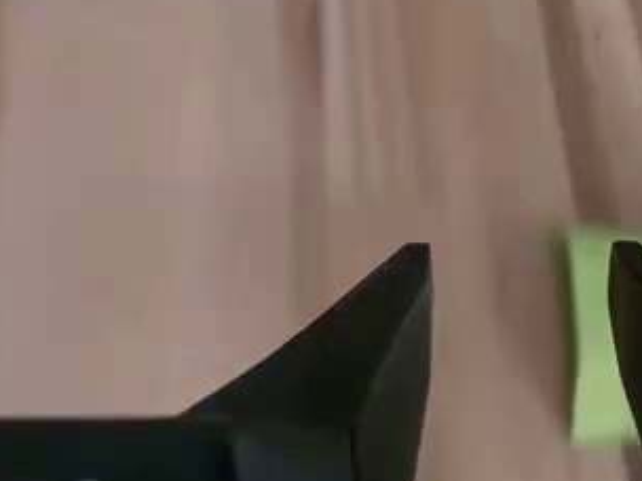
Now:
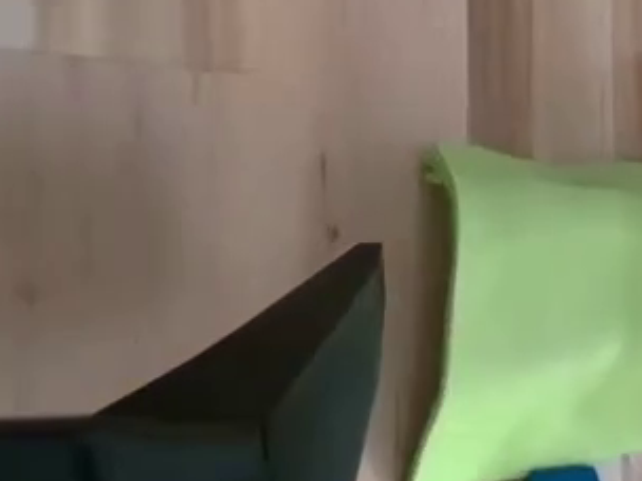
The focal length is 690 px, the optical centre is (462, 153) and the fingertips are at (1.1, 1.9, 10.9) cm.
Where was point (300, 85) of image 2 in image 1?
[475, 201]
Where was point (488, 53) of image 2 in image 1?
[582, 178]
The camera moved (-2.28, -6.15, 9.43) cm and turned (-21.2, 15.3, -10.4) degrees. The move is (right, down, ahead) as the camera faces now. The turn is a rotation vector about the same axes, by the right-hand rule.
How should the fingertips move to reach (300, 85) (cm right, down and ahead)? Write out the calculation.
In image 1: (475, 201)
Lens distortion: small
Corrected for the turn = (475, 201) rotated by (21.2, -15.3, 10.4) degrees = (297, -80)
Parallax in y = -80 - 85 = -165 px
Pixels from centre = -80 - 153 = -233 px
Depth = (focal length * move down - pixels from centre * move ahead) / parallax = (690 * (-6.15) - (-233) * 9.43) / (-165) = (-4243.5 - (-2197.19)) / (-165) = -2046.31 / (-165) = 12.4 cm
Right of the camera = (x - centre x) * depth / focal length = (300 - 462) * 12.4 / 690 = -2.9 cm
Down from the camera = (y - centre y) * depth / focal length = (85 - 153) * 12.4 / 690 = -1.2 cm
Offset = (right, down, depth) - fingertips = (-2.9, -1.2, 12.4) - (1.1, 1.9, 10.9) = (-4.0, -3.1, 1.5) cm
If I closed now, would that point be between the fingertips? no
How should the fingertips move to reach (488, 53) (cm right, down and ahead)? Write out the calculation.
In image 1: (582, 178)
Lens distortion: small
Corrected for the turn = (582, 178) rotated by (21.2, -15.3, 10.4) degrees = (414, -80)
Parallax in y = -80 - 53 = -133 px
Pixels from centre = -80 - 153 = -233 px
Depth = (focal length * move down - pixels from centre * move ahead) / parallax = (690 * (-6.15) - (-233) * 9.43) / (-133) = (-4243.5 - (-2197.19)) / (-133) = -2046.31 / (-133) = 15.4 cm
Right of the camera = (x - centre x) * depth / focal length = (488 - 462) * 15.4 / 690 = 0.6 cm
Down from the camera = (y - centre y) * depth / focal length = (53 - 153) * 15.4 / 690 = -2.2 cm
Offset = (right, down, depth) - fingertips = (0.6, -2.2, 15.4) - (1.1, 1.9, 10.9) = (-0.5, -4.1, 4.5) cm
If I closed now, would that point be between the fingertips? no
